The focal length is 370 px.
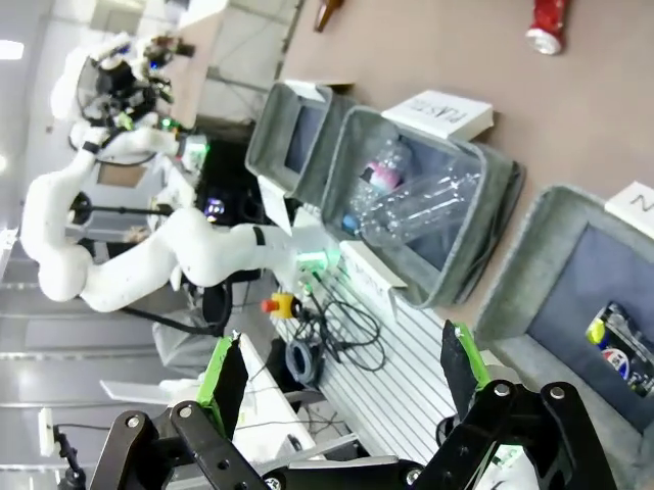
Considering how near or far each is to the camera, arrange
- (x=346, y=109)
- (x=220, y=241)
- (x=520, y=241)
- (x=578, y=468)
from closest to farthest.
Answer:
(x=578, y=468) < (x=520, y=241) < (x=346, y=109) < (x=220, y=241)

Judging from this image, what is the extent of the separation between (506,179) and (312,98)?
1.576 ft

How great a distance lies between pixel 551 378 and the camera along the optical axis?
0.341 meters

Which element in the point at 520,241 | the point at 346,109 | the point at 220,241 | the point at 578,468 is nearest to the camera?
the point at 578,468

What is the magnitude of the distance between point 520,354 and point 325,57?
2.406 feet

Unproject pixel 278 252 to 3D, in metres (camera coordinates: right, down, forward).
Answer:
(-0.112, -0.009, 1.015)

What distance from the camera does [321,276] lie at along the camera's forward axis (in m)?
0.979

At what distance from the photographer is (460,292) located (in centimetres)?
49.7

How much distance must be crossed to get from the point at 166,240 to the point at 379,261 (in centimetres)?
54.3

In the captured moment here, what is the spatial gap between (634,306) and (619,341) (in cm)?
4.1

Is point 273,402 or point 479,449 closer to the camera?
point 479,449

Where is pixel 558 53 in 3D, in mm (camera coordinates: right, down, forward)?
(298, -252, 347)

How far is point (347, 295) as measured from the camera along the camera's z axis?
3.024 feet

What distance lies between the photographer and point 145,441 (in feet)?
0.296

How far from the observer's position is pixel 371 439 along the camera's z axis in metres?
0.968

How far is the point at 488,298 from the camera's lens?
37.7cm

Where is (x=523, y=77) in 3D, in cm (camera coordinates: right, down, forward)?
(26.9, -23.5, 40.0)

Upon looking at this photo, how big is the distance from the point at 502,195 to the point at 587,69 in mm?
198

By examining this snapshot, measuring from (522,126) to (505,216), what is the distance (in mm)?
122

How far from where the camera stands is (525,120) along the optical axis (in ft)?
1.332

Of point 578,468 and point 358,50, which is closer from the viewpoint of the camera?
point 578,468

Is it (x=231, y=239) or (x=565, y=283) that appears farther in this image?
(x=231, y=239)

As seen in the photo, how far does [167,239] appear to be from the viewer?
2.804 ft
